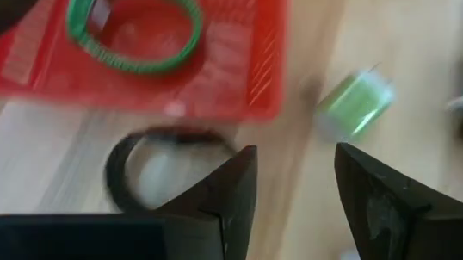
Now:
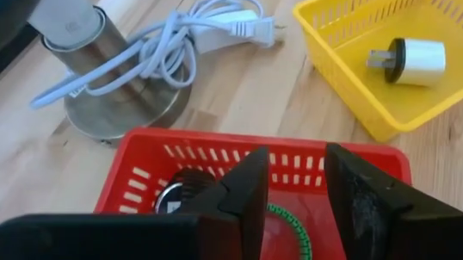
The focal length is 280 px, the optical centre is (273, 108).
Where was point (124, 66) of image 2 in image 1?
out of view
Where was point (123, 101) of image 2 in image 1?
out of view
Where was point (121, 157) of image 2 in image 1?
out of view
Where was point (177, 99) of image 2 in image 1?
out of view
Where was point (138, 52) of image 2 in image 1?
out of view
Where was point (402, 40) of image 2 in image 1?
out of view
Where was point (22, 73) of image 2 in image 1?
out of view
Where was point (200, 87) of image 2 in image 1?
out of view
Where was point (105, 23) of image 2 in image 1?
out of view
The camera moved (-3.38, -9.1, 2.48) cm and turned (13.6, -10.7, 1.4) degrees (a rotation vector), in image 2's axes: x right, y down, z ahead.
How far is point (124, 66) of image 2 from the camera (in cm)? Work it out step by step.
In image 1: out of view, so can't triangulate
Depth ≈ 19.0 cm
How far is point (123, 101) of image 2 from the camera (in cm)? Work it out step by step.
In image 1: out of view, so can't triangulate
Depth ≈ 21.1 cm
